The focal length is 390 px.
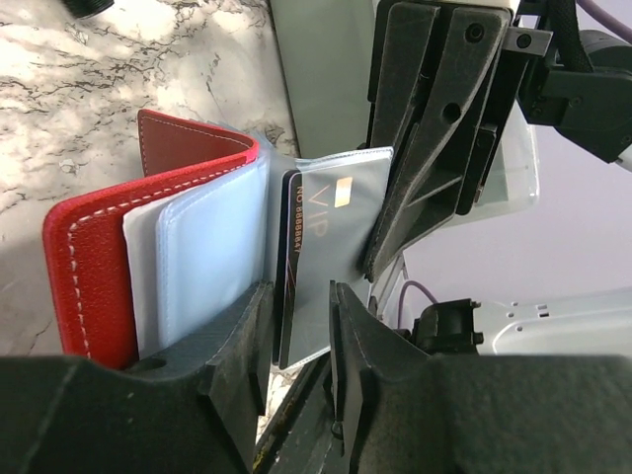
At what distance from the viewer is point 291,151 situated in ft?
1.290

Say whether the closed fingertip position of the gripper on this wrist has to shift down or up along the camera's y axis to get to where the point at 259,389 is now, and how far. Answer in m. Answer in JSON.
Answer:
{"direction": "down", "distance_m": 0.022}

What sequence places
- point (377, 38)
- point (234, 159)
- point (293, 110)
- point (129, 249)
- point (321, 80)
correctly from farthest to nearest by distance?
point (293, 110) → point (321, 80) → point (377, 38) → point (234, 159) → point (129, 249)

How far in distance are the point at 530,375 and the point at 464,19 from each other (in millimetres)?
171

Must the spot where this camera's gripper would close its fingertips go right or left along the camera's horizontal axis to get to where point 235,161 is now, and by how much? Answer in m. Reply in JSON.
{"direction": "left", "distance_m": 0.018}

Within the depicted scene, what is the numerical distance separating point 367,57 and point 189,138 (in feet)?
0.790

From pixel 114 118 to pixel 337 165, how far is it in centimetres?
13.9

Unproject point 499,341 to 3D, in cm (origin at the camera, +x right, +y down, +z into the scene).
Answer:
(18.0, 10.0, 38.5)

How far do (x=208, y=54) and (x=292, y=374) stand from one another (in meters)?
0.268

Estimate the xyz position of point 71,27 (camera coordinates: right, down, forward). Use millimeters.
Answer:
(-122, -105, 188)

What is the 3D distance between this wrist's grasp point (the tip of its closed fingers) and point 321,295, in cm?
1.3

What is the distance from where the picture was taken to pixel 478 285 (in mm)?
716

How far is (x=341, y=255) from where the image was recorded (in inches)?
6.27

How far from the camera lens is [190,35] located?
0.268 meters

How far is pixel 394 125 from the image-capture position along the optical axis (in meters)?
0.179

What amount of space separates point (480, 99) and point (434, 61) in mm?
28

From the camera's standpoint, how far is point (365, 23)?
329 millimetres

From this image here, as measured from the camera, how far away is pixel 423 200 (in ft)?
0.666

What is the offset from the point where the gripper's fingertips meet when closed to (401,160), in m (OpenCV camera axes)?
(0.043, -0.055, 0.024)

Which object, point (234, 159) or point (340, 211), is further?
point (340, 211)

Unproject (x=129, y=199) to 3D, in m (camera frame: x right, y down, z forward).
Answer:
(-0.043, -0.010, 0.088)

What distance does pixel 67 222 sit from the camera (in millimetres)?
78

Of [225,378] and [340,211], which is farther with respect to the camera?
[340,211]

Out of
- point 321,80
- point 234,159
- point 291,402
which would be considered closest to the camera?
point 234,159

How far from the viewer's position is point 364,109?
1.145 feet

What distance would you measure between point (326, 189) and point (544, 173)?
1.984 ft
